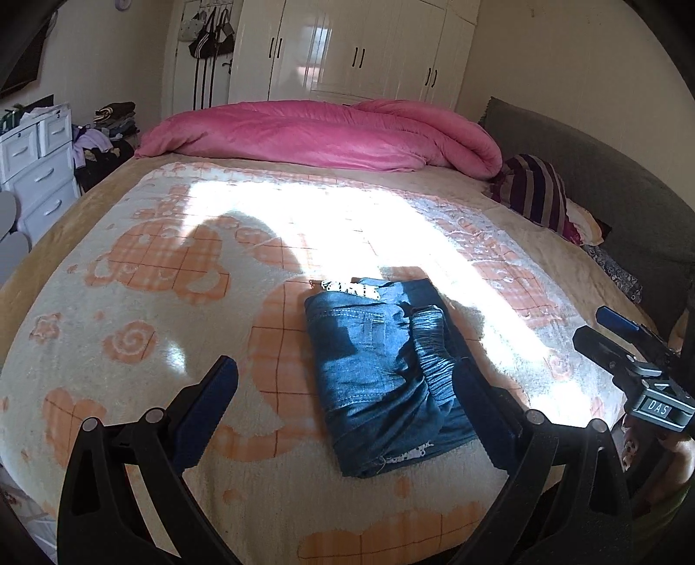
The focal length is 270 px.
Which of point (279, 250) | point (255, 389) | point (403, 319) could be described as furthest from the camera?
point (279, 250)

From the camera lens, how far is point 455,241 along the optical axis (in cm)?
53.6

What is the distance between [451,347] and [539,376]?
0.175 metres

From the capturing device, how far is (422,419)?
0.187 m

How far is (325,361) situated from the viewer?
0.225 meters

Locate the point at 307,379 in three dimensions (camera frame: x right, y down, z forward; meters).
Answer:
(-0.038, 0.090, 0.249)

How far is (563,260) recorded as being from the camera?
2.165ft

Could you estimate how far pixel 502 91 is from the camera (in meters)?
1.634

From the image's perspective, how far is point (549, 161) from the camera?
46.41 inches

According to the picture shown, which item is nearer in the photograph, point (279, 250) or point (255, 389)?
point (255, 389)

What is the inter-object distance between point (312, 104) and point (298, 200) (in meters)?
0.784

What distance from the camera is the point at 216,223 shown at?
0.420 meters

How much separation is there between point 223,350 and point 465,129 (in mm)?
1318

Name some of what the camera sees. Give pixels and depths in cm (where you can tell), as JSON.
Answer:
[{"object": "grey headboard", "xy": [608, 183]}, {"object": "striped pillow", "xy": [539, 191], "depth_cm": 87.0}, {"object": "rolled pink duvet", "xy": [322, 135], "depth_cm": 74.0}, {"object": "blue denim pants", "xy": [387, 374], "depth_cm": 21.9}]

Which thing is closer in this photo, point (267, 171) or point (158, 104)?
point (267, 171)

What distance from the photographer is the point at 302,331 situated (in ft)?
0.965

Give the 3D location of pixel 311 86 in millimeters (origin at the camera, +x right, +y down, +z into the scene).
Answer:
(-330, -1914, 2014)

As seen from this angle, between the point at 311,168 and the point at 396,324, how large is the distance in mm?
645
